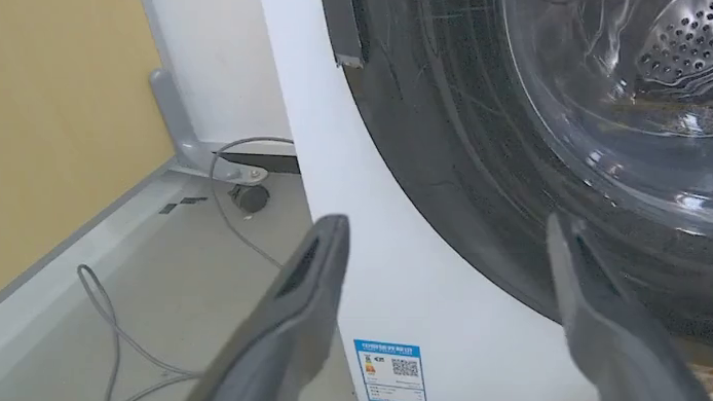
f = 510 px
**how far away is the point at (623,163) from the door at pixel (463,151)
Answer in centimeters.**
12.4

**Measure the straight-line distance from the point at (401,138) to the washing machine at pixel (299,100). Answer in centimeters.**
8.6

